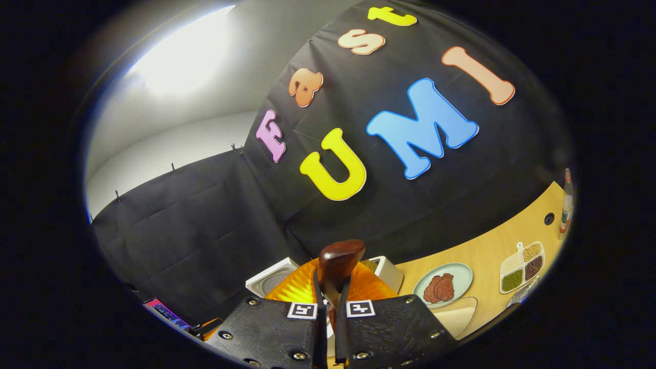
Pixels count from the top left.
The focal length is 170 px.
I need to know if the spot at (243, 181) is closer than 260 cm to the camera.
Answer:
Yep.
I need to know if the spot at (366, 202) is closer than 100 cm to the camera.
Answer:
Yep.
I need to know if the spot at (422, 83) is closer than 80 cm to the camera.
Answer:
Yep.
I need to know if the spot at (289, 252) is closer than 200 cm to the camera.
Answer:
Yep.
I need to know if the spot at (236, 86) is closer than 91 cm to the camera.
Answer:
Nope.
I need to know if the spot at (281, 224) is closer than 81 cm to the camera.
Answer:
Nope.
